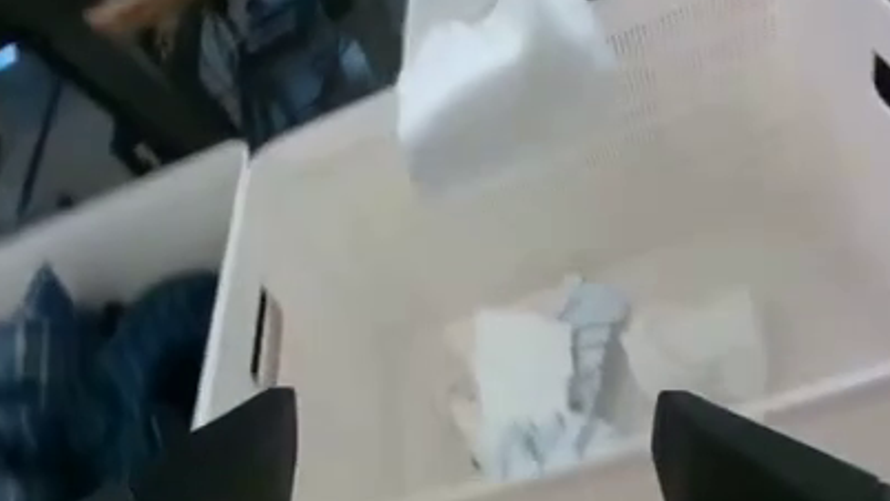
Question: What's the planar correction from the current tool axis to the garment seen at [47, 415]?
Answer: 25.2 cm to the left, 17.5 cm down

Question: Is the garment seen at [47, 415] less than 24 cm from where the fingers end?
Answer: no

